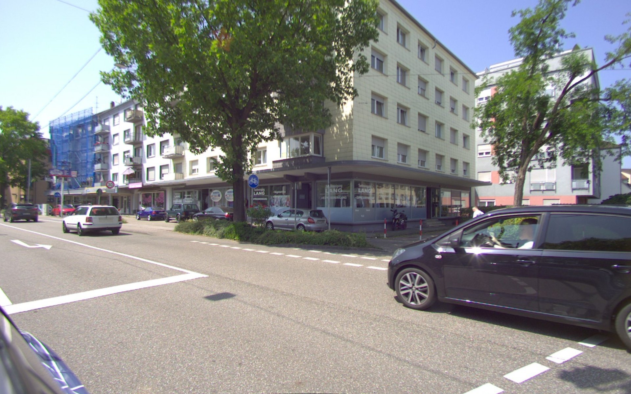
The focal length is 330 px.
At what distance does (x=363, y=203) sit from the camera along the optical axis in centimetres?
2106

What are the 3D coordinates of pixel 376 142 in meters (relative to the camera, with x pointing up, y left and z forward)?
(3.50, -4.41, 21.87)

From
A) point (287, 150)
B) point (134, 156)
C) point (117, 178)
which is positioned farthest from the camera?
point (117, 178)

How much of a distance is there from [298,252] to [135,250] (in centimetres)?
585

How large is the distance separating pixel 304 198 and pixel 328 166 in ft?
17.5

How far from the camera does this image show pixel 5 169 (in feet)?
190

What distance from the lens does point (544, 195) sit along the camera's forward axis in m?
39.6

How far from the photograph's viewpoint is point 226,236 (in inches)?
569

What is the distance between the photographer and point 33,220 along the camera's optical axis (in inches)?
1093

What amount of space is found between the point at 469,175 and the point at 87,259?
3405 centimetres

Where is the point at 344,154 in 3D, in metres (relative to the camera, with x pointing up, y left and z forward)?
(2.46, -2.06, 19.87)

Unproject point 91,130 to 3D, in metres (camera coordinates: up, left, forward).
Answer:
(10.47, 36.33, 54.29)

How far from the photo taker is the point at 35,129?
64.3 m

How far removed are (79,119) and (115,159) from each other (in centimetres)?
1219

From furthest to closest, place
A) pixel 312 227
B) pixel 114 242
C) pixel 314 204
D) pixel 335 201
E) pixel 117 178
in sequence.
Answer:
pixel 117 178
pixel 314 204
pixel 335 201
pixel 312 227
pixel 114 242

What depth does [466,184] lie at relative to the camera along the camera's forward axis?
28.9 metres

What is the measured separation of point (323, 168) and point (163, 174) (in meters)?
27.1

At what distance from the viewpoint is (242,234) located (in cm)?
1368

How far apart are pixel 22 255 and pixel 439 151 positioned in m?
27.9

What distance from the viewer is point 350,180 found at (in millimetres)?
19690

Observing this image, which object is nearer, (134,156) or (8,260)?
(8,260)

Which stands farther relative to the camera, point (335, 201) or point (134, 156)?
point (134, 156)

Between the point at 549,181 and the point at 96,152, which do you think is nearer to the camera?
the point at 549,181
